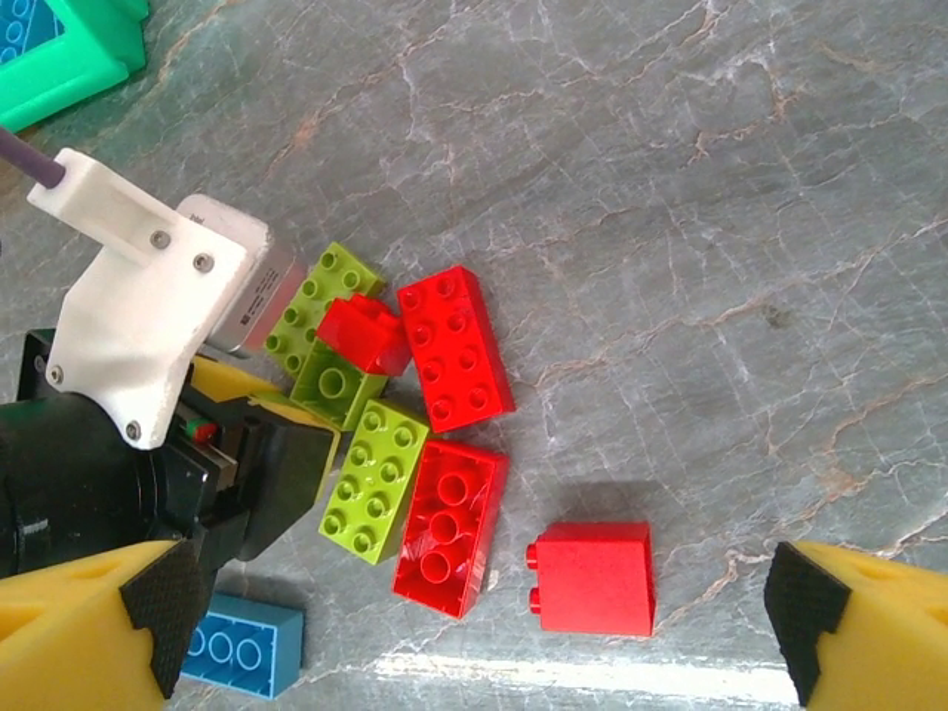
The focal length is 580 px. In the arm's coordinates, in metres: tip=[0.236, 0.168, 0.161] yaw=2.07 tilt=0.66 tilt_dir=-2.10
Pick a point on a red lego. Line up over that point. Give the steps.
Red lego: at (465, 388)
Spot straight below the gripper: (618, 472)
Offset right in the picture ≈ -0.057 m
Offset up in the picture ≈ 0.033 m
Picture right, in the arm's axes = (cos(yaw), sin(yaw)) = (cos(2.07), sin(2.07)) = (-0.479, 0.878)
Picture up, in the arm's axes = (-sin(yaw), cos(yaw)) = (-0.878, -0.479)
Move = offset right · picture right + offset up · picture up = -0.057 · (-0.479, 0.878) + 0.033 · (-0.878, -0.479) = (-0.002, -0.066) m
New position = tip + move = (0.236, 0.168) + (-0.002, -0.066) = (0.234, 0.102) m
Distance to move = √((-0.002)² + (-0.066)²) = 0.066 m
Lined up before moving (within 0.02 m)? 0.066 ≥ 0.02, so no
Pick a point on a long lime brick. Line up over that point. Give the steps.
Long lime brick: at (363, 519)
Spot straight below the gripper: (618, 472)
Offset right in the picture ≈ -0.103 m
Offset up in the picture ≈ -0.022 m
Picture right, in the arm's axes = (cos(yaw), sin(yaw)) = (cos(2.07), sin(2.07)) = (-0.479, 0.878)
Picture up, in the arm's axes = (-sin(yaw), cos(yaw)) = (-0.878, -0.479)
Move = offset right · picture right + offset up · picture up = -0.103 · (-0.479, 0.878) + (-0.022) · (-0.878, -0.479) = (0.069, -0.080) m
New position = tip + move = (0.236, 0.168) + (0.069, -0.080) = (0.305, 0.088) m
Distance to move = √(0.069² + (-0.080)²) = 0.106 m
Lined up before moving (within 0.02 m)? 0.106 ≥ 0.02, so no
